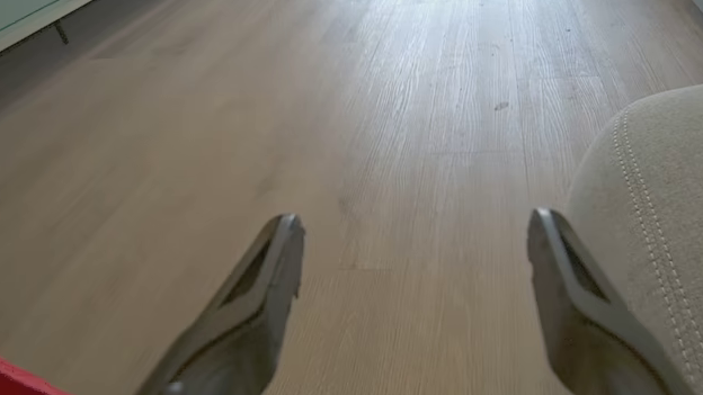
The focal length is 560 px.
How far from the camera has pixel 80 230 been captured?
39.62 inches

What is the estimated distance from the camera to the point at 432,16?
60.32 inches

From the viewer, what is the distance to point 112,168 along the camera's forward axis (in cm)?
115.6

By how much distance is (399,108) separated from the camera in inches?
45.30

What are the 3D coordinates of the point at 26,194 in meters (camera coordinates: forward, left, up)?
(1.134, 0.618, 0.010)

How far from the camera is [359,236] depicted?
0.858 m

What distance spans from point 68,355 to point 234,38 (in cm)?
109.7

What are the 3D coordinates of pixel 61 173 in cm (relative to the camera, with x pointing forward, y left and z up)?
(117.8, 57.7, 5.0)

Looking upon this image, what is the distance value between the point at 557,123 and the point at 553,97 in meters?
0.101

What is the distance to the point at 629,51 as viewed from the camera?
1171 mm

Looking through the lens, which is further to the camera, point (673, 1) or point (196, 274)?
point (673, 1)

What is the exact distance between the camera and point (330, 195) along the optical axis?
3.124 feet

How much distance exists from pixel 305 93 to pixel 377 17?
1.552 ft

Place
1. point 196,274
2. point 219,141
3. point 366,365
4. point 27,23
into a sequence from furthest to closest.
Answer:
point 27,23 → point 219,141 → point 196,274 → point 366,365

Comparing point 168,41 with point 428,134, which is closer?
point 428,134

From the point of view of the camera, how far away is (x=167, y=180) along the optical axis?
42.65 inches

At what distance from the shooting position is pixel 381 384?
65.2 cm

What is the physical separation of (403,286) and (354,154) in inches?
13.58

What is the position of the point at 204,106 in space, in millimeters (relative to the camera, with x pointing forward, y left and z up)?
(1319, 338, 213)

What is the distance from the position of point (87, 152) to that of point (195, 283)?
1.819 ft

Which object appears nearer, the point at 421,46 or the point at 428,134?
the point at 428,134

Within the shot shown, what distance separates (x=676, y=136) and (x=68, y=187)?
1.084m

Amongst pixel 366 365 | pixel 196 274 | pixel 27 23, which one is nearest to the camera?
pixel 366 365
